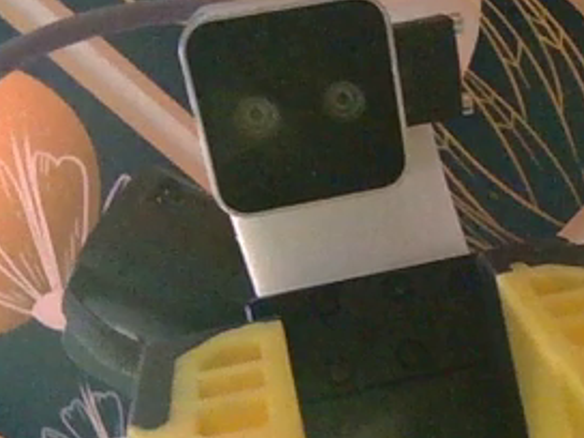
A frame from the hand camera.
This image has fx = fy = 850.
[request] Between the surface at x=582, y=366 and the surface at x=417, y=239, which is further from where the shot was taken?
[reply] surface at x=417, y=239
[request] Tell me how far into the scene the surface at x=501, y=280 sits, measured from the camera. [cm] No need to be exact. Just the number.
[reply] 16
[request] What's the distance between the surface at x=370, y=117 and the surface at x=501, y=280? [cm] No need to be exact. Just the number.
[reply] 5
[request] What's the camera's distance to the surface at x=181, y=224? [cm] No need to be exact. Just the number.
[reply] 27
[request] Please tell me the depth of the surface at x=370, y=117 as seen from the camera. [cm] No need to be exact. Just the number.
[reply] 18
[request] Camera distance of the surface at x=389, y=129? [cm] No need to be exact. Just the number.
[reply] 18
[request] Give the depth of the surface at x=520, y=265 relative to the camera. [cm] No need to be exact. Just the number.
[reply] 17
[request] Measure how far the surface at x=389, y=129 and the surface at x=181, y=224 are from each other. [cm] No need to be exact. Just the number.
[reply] 10
